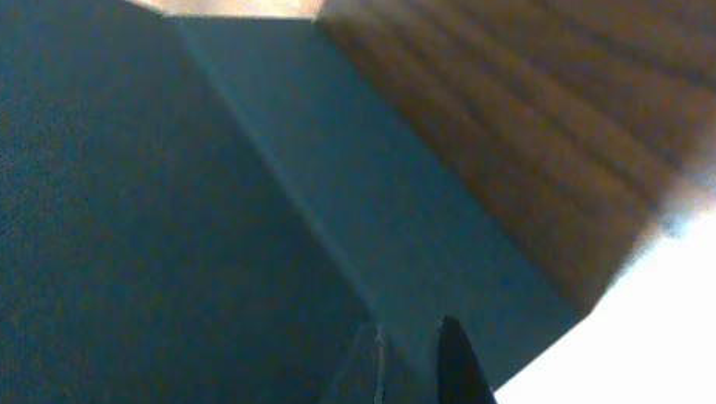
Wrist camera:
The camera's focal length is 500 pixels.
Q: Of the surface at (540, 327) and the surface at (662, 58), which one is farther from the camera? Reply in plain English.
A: The surface at (540, 327) is deeper.
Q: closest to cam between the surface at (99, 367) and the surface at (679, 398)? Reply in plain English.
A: The surface at (99, 367) is nearer.
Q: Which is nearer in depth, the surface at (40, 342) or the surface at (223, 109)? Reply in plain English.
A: The surface at (40, 342) is nearer the lens.
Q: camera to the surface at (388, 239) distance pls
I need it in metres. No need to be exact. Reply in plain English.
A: Somewhere near 0.18 m.
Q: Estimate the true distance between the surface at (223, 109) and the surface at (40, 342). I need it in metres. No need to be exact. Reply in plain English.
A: 0.11 m
